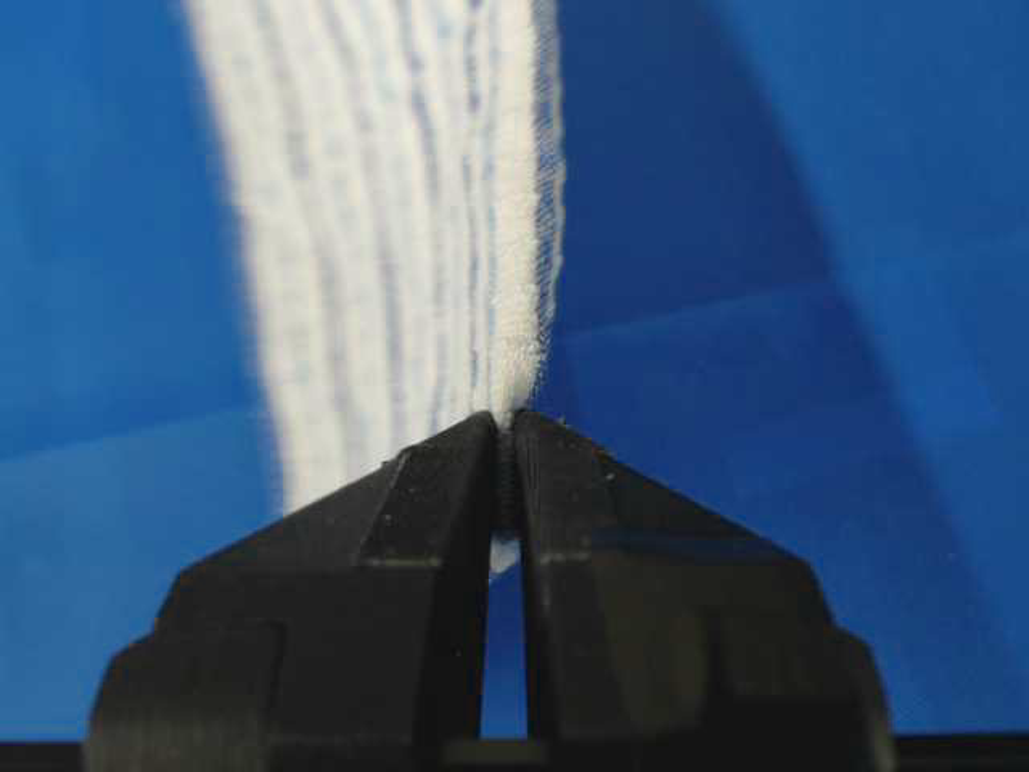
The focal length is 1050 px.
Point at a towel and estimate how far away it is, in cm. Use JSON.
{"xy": [404, 225], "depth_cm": 30.4}
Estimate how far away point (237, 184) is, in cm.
32.1
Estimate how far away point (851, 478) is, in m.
0.27
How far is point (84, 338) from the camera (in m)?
0.31
